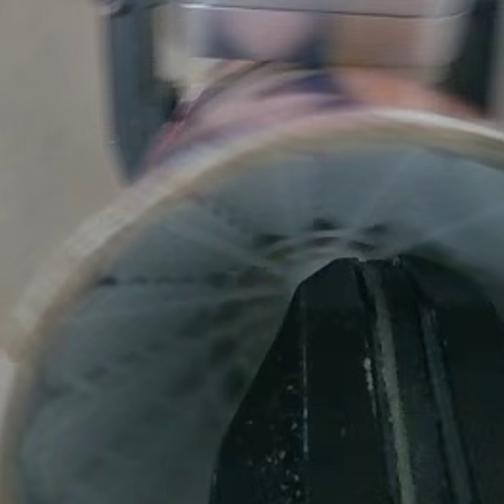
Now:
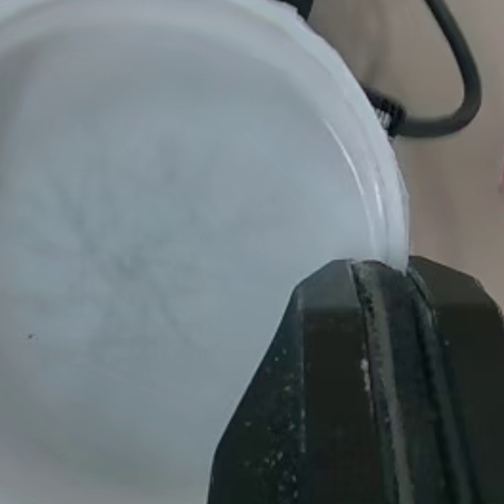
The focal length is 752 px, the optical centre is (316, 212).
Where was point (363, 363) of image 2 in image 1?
on the gripper
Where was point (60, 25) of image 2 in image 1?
moved
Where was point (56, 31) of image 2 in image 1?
moved
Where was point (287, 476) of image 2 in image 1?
on the gripper
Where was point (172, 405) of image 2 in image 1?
out of view
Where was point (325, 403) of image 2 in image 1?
on the gripper
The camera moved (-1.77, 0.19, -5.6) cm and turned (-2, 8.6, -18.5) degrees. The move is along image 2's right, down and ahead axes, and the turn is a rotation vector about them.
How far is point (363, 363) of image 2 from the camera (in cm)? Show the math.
Same point in image 1: it moves with the camera, so can't triangulate
Depth by eye ≈ 6.7 cm
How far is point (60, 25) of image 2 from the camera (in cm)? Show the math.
Same point in image 1: it moved, so can't triangulate
Depth by eye ≈ 9.9 cm
